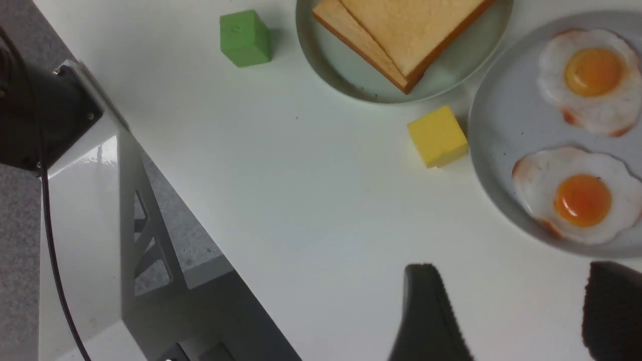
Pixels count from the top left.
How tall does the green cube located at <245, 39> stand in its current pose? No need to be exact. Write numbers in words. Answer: Four centimetres
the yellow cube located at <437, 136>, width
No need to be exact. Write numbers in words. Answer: Four centimetres
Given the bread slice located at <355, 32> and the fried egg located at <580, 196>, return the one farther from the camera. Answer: The bread slice
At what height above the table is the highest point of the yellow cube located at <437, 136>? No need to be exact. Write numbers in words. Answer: Three centimetres
